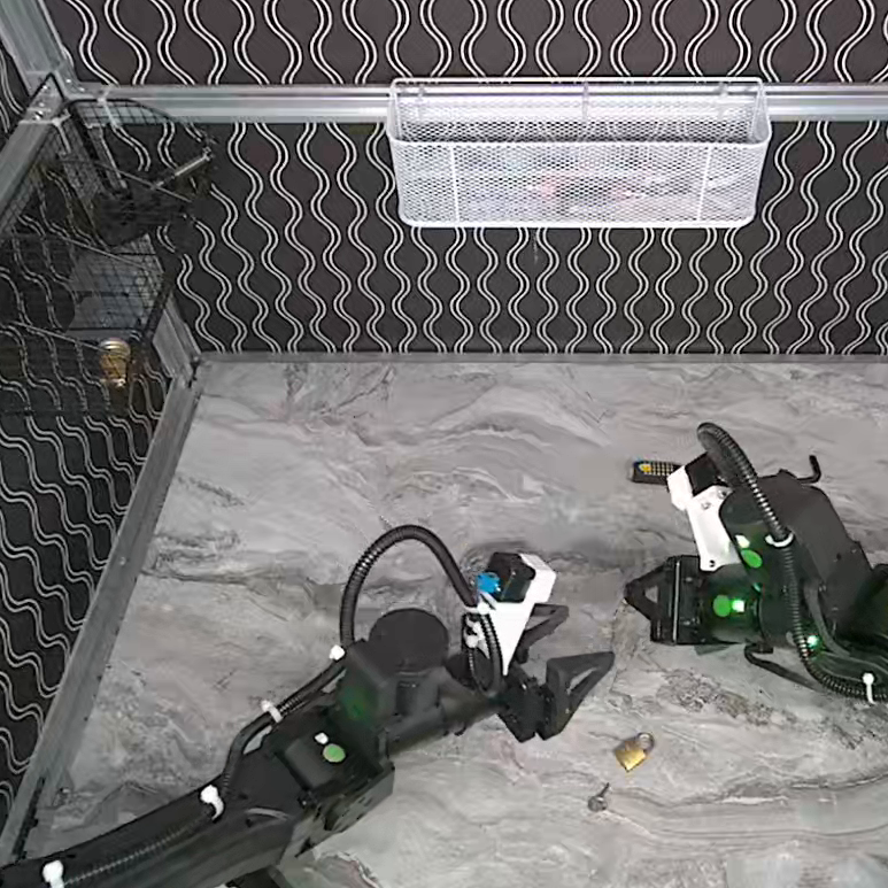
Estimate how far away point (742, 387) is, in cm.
120.5
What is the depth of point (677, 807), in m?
0.845
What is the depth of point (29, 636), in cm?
91.3
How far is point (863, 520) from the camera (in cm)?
105.6
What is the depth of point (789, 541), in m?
0.527
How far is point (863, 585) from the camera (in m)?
0.559
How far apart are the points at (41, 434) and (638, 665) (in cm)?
69.3
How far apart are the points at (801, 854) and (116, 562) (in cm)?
85.8
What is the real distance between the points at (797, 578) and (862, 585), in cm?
4.8
